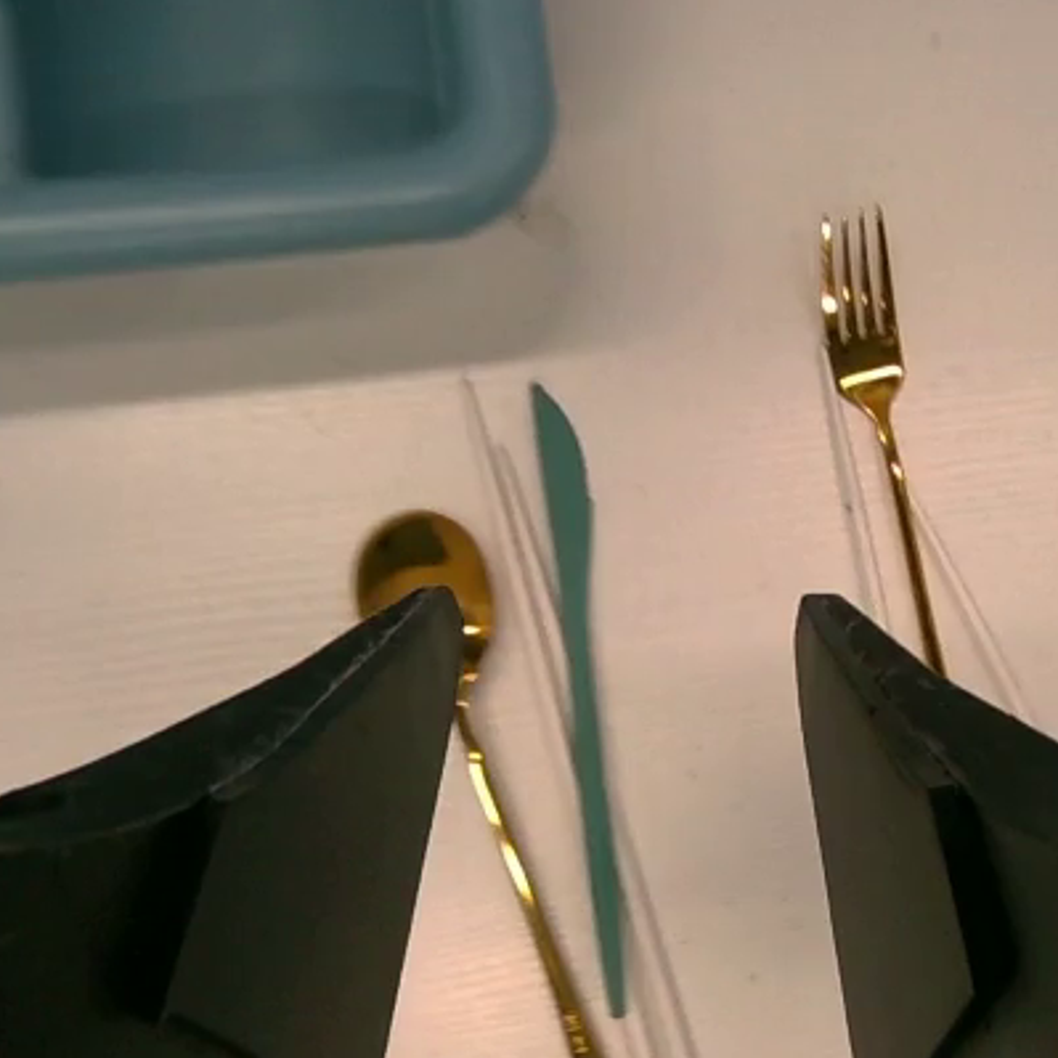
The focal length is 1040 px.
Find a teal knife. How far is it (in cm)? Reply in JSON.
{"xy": [560, 449], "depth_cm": 31.4}
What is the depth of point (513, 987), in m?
0.31
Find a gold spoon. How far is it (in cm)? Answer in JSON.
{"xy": [420, 550], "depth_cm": 30.5}
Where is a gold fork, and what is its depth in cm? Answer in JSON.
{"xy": [863, 330], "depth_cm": 32.2}
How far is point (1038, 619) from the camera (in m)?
0.33
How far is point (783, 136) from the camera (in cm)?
32.2
